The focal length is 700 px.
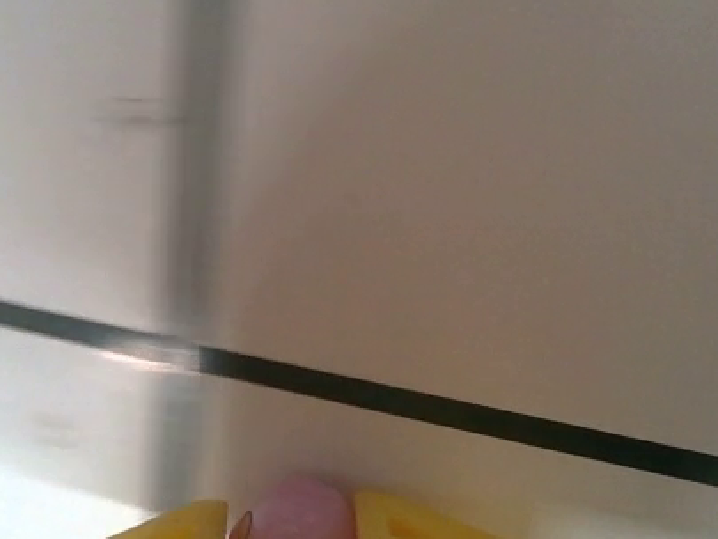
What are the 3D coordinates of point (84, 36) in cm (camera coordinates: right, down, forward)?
(-3.2, -2.7, 7.9)

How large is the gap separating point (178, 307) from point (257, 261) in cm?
1.3

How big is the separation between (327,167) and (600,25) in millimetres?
31

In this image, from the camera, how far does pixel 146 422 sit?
0.094 metres

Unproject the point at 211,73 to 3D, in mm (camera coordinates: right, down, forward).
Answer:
(-17, -22, 78)

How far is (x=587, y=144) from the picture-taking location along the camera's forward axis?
0.250 feet

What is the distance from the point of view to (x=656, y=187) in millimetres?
77

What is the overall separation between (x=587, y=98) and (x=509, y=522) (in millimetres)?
53

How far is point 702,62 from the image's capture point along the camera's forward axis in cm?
7.3

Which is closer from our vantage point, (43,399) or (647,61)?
(647,61)

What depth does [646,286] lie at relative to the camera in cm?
8.0

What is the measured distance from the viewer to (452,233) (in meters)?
0.081

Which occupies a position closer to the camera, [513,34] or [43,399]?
[513,34]

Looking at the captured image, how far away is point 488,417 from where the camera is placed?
0.287ft

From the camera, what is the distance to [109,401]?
94 millimetres

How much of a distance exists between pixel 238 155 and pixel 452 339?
0.109 feet

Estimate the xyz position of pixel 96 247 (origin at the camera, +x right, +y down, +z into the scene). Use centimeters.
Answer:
(-3.4, -0.3, 8.7)

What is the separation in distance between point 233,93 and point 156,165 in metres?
0.013

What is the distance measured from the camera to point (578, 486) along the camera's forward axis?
89 millimetres

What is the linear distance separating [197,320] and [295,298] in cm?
1.3
